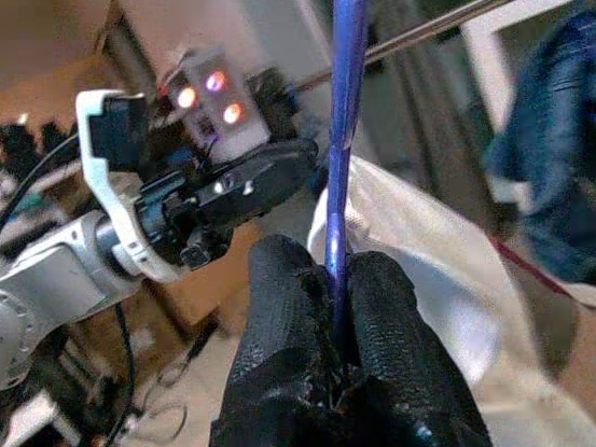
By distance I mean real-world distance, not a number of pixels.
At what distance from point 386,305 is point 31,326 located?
0.255 m

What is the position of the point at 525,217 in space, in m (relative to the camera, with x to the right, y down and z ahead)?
(0.266, -0.008, 0.507)

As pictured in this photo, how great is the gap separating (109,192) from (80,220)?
0.122 feet

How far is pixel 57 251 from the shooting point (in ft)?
0.816

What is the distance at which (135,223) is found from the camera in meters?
0.245

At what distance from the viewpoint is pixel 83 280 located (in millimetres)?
257

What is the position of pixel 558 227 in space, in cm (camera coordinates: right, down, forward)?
(30.5, 0.5, 50.8)

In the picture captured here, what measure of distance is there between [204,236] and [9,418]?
0.180m

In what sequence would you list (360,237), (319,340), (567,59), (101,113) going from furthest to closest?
(567,59) → (101,113) → (360,237) → (319,340)

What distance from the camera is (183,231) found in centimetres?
24.9

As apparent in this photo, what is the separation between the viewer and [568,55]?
461 millimetres

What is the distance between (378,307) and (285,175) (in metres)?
0.176

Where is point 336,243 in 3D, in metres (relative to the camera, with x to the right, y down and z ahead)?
(0.008, 0.004, 0.090)

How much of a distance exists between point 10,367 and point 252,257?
238 mm

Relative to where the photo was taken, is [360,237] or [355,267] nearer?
[355,267]

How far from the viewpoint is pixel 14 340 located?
248 mm

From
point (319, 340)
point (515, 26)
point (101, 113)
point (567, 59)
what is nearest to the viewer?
point (319, 340)

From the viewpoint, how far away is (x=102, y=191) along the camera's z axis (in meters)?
0.238

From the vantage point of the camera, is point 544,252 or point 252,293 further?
point 544,252

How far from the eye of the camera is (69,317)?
262 mm

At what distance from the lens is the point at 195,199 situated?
24.8 centimetres

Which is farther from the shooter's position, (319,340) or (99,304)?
(99,304)

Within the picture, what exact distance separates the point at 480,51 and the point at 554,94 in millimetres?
506
